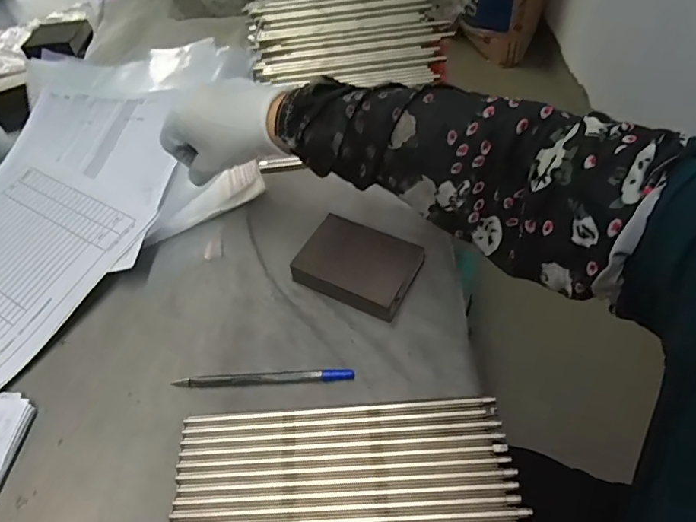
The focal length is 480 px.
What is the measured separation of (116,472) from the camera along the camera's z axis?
34.3cm

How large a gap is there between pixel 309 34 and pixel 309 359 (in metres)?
0.49

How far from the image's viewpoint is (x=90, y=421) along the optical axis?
37.2cm

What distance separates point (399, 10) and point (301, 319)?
19.17 inches

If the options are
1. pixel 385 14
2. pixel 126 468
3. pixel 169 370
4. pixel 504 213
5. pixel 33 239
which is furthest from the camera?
pixel 385 14

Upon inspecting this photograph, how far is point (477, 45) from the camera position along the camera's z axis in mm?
2262

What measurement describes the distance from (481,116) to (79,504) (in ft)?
1.22

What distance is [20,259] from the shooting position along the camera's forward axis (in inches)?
18.32

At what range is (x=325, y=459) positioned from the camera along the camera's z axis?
0.33 metres

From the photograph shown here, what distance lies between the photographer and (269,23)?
667 mm

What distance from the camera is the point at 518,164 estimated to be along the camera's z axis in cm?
28.7

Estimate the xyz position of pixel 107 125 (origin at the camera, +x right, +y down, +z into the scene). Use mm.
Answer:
(-291, -164, 585)

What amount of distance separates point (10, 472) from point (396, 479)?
0.914 ft

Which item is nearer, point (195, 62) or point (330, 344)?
point (330, 344)

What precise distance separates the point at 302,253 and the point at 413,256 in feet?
0.31

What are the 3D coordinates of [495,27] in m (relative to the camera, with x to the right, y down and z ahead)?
(0.689, -1.090, 2.221)

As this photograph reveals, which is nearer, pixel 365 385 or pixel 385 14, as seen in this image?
pixel 365 385

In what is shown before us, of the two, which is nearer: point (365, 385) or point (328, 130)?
point (328, 130)

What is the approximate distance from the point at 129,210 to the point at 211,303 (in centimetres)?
13.3

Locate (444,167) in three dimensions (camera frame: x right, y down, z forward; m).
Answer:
(0.062, -0.060, 0.306)

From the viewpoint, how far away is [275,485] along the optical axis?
32.3 centimetres

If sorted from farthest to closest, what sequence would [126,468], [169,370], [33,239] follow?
[33,239] → [169,370] → [126,468]

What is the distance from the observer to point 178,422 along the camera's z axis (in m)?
0.36
